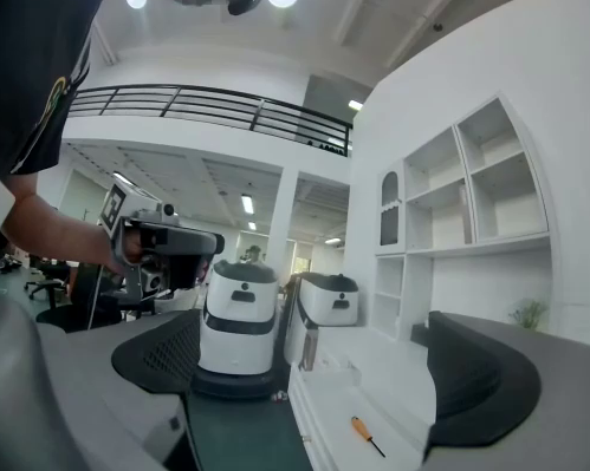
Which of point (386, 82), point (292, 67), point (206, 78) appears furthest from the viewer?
point (292, 67)

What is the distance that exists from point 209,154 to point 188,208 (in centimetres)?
415.2

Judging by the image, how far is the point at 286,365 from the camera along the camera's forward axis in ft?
4.55

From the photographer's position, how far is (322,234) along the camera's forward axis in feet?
20.23

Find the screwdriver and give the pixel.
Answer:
(364, 434)

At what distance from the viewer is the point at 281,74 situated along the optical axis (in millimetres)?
2795

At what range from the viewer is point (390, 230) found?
1038 mm

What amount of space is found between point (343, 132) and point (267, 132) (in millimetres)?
1289

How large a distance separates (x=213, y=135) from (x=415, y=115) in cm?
230.8

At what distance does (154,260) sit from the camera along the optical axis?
0.22 m

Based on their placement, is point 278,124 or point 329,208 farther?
point 329,208

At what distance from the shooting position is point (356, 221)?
2.07m

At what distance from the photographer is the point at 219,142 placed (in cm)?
204.9

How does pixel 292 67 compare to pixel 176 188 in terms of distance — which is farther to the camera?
pixel 176 188

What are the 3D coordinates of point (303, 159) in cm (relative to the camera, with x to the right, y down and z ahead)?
(10.0, -101.2, 226.8)

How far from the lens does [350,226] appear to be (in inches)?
86.90

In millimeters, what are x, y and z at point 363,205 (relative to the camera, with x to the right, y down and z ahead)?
(794, -342, 1961)

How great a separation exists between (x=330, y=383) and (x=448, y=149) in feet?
4.53
